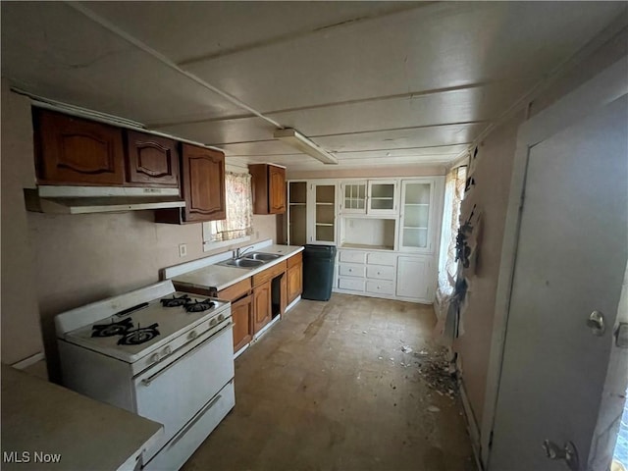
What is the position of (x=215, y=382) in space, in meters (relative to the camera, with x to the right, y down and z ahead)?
(-0.69, 1.03, 1.78)

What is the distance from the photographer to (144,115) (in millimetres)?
1508

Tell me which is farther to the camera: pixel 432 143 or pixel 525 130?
pixel 432 143

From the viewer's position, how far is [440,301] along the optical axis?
321 centimetres

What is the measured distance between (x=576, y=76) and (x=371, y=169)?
3.11 metres

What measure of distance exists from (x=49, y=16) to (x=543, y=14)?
128 centimetres

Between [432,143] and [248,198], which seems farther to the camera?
[248,198]

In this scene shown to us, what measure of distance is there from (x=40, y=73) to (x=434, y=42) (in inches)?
57.6

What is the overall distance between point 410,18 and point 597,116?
0.63 m

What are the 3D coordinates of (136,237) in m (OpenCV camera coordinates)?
(-1.44, 0.02, 2.05)

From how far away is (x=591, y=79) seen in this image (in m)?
0.77

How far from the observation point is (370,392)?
2.17 metres

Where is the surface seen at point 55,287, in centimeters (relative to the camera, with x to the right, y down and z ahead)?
(-158, 32, 155)

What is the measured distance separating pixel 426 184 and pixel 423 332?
6.80 ft

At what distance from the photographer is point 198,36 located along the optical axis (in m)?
0.75

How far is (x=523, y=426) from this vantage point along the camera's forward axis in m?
1.09

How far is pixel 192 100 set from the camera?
126 centimetres

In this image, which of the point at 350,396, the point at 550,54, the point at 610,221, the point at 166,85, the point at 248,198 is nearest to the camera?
the point at 610,221

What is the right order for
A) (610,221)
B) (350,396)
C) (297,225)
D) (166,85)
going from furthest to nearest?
(297,225) > (350,396) > (166,85) > (610,221)

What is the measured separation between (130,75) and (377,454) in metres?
2.43

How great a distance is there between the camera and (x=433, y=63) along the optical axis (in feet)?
2.94

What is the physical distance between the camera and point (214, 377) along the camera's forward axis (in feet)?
5.82
